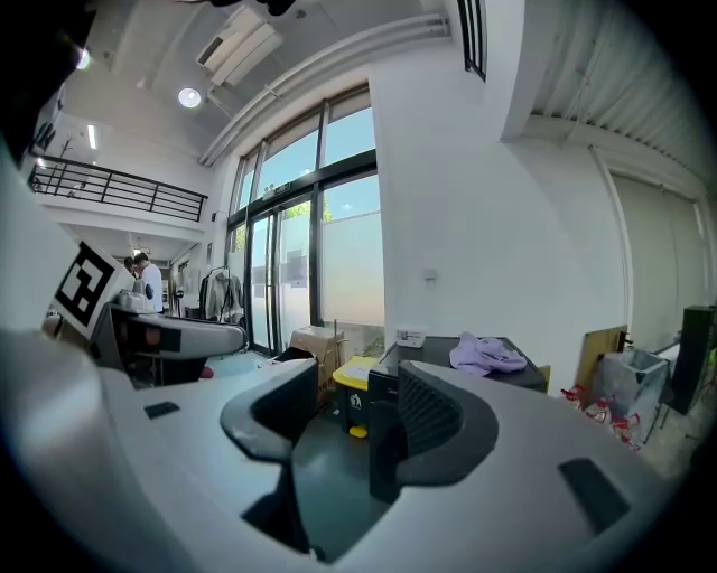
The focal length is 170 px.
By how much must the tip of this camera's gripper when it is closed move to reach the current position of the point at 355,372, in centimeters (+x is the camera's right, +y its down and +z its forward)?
(-1.4, 57.4, 96.2)

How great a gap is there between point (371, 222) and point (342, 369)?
1.456m

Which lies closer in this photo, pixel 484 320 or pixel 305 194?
pixel 484 320

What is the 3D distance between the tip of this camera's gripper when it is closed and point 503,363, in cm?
59.0

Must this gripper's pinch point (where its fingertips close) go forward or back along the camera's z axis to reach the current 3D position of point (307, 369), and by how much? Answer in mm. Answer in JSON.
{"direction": "back", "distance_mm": 25}

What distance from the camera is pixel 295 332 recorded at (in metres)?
1.611

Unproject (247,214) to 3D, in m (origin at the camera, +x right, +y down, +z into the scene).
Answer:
(-2.130, -1.266, 2.756)

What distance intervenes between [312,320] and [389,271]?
1203 mm

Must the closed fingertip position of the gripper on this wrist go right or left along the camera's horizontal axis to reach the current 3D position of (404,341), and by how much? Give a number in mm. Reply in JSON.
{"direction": "right", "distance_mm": 229}

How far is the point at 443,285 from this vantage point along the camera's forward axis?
1.176 m

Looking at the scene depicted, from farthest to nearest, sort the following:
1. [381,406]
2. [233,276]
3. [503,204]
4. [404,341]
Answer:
[233,276], [503,204], [404,341], [381,406]

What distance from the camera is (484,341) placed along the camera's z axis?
1.662 feet

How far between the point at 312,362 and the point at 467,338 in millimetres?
840

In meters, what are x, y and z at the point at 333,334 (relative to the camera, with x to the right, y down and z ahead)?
(-0.242, 0.509, 1.549)

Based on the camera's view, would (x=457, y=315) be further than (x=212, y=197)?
No

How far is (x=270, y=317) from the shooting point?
2364 mm

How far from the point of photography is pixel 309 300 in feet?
6.686

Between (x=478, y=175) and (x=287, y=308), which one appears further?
(x=287, y=308)

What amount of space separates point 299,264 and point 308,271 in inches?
8.08

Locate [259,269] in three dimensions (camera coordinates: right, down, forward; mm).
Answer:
(-1665, -192, 2586)

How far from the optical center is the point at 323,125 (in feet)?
6.814

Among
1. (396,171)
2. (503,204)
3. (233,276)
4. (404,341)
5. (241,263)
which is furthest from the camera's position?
(241,263)

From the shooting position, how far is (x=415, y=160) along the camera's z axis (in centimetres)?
126.6

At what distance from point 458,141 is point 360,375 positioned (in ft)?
6.679

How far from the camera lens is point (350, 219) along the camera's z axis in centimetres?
189.6

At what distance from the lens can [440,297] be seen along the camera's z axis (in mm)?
1181

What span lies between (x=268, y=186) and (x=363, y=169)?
5.676 ft
